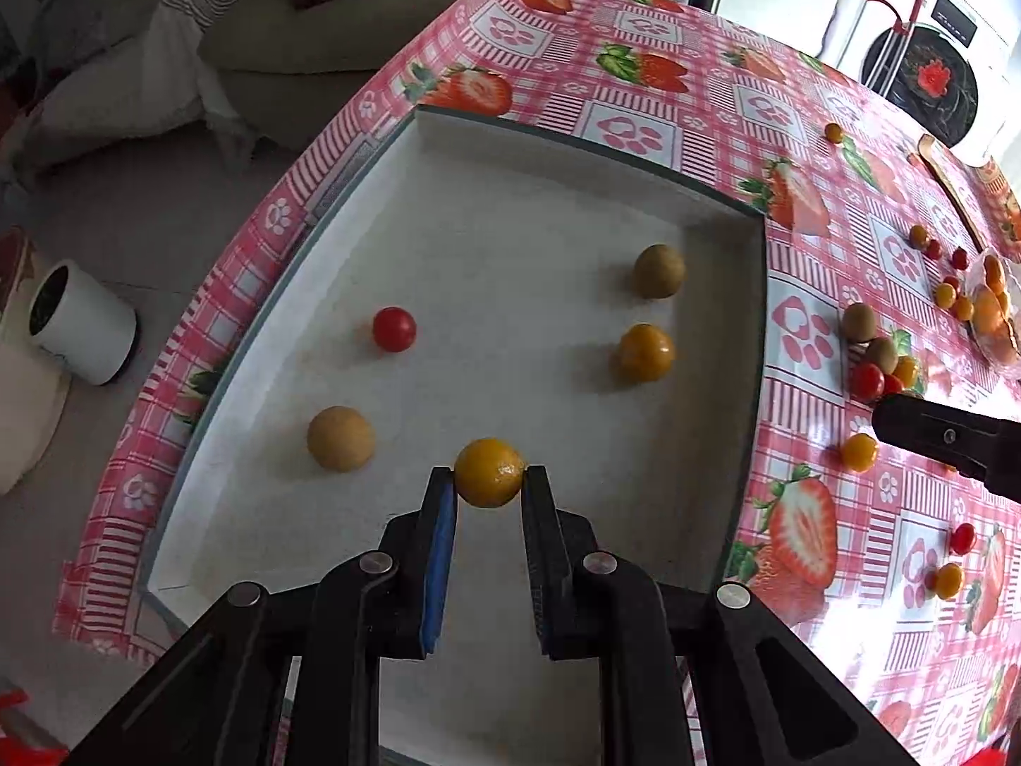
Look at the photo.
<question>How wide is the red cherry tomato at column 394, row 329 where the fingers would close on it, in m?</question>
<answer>0.020</answer>
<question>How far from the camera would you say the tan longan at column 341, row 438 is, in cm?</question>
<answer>15.7</answer>
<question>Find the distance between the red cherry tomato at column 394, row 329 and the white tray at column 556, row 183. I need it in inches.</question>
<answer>5.2</answer>
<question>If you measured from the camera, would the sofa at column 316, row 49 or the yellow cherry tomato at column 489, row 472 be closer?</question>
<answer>yellow cherry tomato</answer>
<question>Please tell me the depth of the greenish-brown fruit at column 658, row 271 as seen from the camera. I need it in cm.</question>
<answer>18.9</answer>
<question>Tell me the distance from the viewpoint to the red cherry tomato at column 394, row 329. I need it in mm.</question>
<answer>181</answer>
